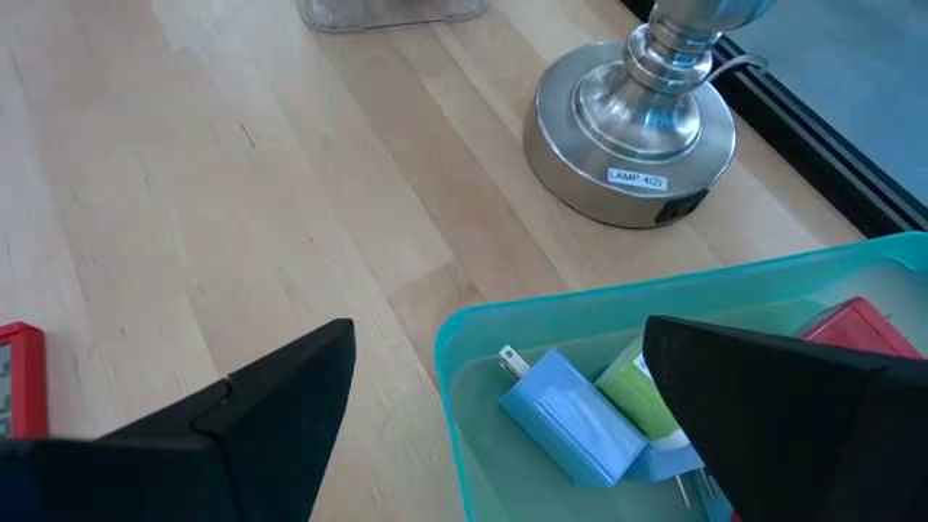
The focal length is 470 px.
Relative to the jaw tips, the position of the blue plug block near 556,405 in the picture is lower.
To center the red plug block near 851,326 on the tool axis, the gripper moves 16.8cm right and 4.9cm down.
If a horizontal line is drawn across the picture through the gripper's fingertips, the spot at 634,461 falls below it.
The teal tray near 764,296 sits 22.2cm from the gripper's fingertips.
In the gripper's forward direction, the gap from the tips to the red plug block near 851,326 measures 9.5cm.
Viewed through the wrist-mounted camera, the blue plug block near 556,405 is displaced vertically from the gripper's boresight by 7.1cm down.
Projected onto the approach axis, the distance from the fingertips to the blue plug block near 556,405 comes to 6.9cm.
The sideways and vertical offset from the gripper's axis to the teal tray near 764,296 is 15.9cm right and 5.6cm down.
